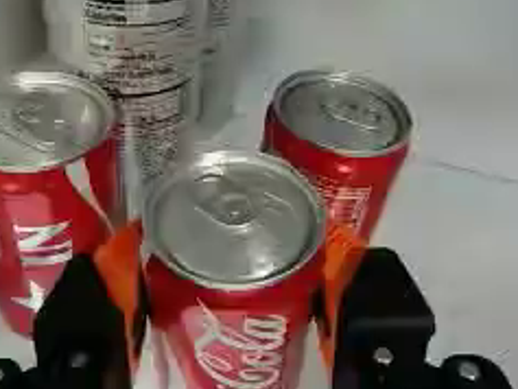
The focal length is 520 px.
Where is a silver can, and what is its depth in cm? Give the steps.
Position in the image: (125, 14)
Opposite edges: (46, 38), (206, 38)
Apparent span = 206 − 46 = 160 px
Physical span ≈ 6.4 cm
Depth = focal length × physical span / apparent span = 520 × 6.4 / 160 = 20.8 cm
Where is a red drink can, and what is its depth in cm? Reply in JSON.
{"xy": [237, 350], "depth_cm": 13.8}
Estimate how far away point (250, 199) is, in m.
0.144
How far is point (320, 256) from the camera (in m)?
0.137
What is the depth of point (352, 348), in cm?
12.7
